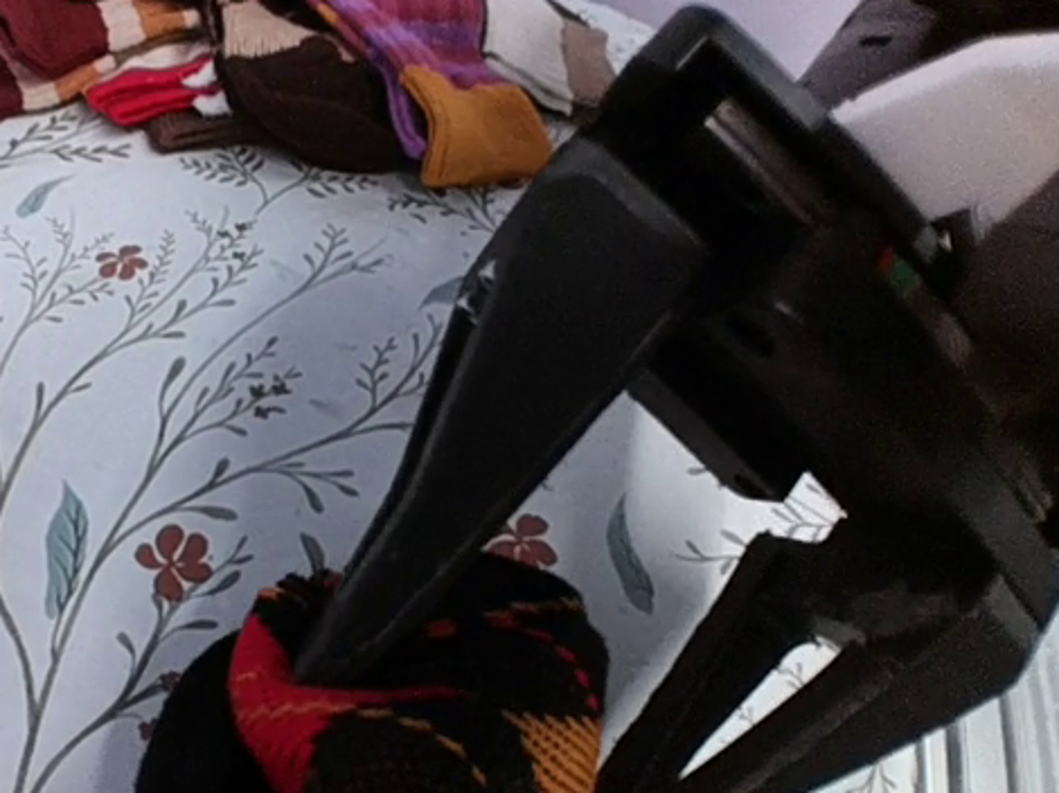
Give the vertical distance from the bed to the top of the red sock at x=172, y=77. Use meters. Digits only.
0.023
